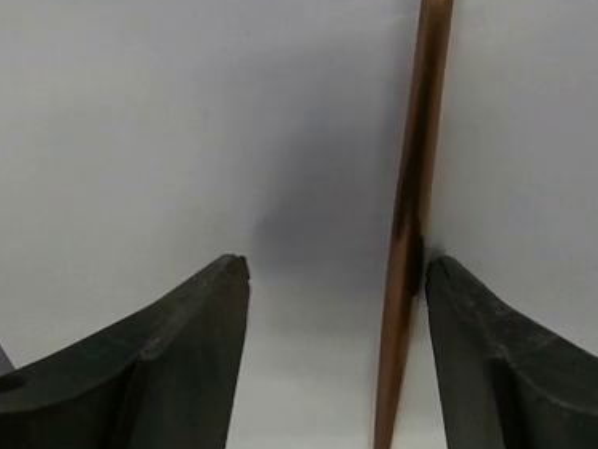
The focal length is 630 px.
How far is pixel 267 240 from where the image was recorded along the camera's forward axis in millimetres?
158

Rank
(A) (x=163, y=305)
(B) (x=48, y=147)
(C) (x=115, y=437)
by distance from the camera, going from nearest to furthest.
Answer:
(C) (x=115, y=437), (A) (x=163, y=305), (B) (x=48, y=147)

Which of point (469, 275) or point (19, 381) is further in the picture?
point (469, 275)

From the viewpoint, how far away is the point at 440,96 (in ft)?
0.403

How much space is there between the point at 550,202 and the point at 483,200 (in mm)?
14

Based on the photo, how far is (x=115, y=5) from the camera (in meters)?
0.136

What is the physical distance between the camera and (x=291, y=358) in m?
0.177

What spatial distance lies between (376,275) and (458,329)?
5.2 centimetres

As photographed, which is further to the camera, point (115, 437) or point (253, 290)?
point (253, 290)

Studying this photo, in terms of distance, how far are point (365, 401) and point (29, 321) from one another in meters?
0.106

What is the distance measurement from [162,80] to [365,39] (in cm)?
4.8

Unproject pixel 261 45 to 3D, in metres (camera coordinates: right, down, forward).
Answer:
(-0.008, -0.037, 0.130)

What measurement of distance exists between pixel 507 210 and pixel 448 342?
0.036m

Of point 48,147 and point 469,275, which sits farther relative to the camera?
point 48,147

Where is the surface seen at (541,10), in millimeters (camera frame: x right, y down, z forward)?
(45, -39, 109)

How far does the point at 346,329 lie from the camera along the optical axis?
166mm

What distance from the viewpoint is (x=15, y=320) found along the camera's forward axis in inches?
8.05

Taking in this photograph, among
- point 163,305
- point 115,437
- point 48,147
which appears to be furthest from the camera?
point 48,147

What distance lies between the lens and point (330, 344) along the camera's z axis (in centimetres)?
17.0

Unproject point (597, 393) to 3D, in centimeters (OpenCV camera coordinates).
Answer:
(3.2, 1.8, 6.4)

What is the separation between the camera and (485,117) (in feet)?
0.405

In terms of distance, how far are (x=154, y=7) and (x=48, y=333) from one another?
0.115m

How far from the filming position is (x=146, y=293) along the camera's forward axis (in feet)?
0.592
